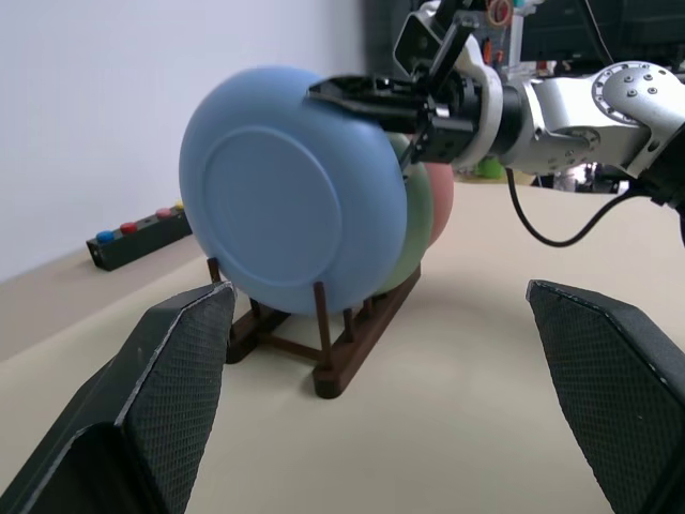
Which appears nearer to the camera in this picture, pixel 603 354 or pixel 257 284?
pixel 603 354

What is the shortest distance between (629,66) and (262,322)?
35.2 centimetres

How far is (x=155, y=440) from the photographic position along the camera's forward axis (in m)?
0.062

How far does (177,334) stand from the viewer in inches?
2.82

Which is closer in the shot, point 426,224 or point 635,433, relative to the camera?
point 635,433

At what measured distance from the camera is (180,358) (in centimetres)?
7.2

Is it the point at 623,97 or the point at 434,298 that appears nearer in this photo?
the point at 623,97

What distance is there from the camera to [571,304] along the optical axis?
83 mm

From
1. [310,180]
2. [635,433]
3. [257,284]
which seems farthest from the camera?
[257,284]

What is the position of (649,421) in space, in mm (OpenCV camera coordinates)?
(46, 24, 63)

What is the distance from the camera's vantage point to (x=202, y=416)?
0.260ft

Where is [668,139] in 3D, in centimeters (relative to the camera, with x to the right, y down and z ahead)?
(21.0, -7.8, 26.8)

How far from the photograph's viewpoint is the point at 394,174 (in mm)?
271

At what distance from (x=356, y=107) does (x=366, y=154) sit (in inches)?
1.21

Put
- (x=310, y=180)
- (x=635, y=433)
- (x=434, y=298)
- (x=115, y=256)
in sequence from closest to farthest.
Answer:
1. (x=635, y=433)
2. (x=310, y=180)
3. (x=434, y=298)
4. (x=115, y=256)

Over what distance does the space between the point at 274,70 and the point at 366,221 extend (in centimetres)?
11.7

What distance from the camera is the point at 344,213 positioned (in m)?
0.269

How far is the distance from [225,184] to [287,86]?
0.081m

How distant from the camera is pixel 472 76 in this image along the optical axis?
275 millimetres

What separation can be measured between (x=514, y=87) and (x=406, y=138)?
8.1 cm

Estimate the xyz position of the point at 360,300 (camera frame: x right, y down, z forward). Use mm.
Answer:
(13, 31, 317)

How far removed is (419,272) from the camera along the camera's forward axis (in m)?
0.465

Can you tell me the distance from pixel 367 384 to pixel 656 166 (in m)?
0.255
